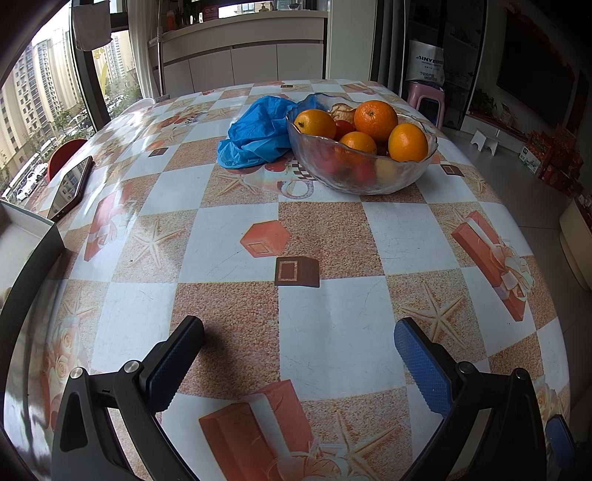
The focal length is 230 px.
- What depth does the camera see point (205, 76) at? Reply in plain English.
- I'd estimate 106.1cm.
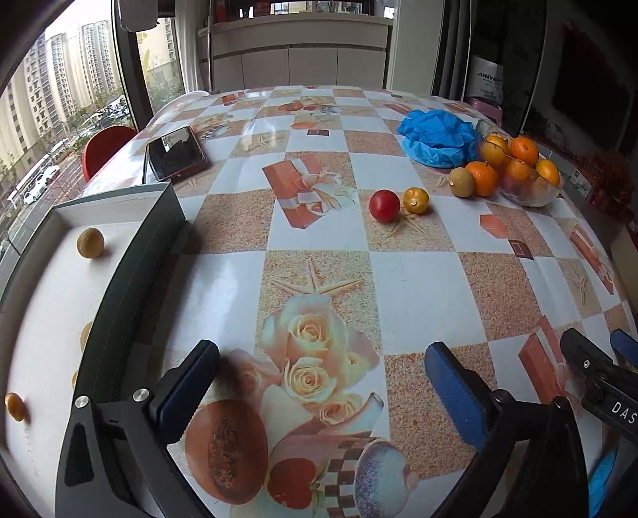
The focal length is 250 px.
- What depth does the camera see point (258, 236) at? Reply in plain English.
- I'd estimate 15.6cm.
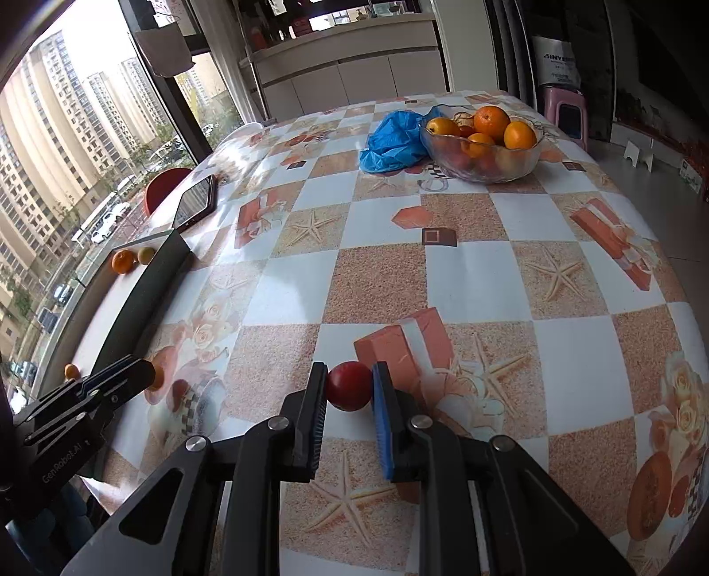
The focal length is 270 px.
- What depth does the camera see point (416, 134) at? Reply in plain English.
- I'd estimate 23.9cm.
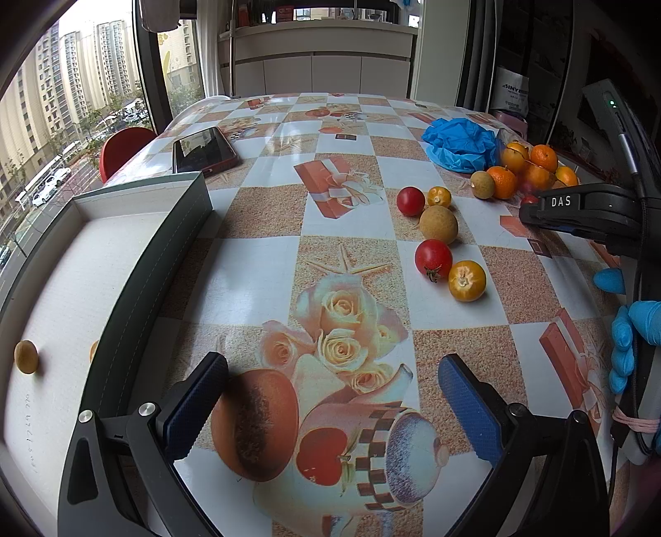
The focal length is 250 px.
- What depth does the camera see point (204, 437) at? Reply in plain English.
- I'd estimate 8.9cm.
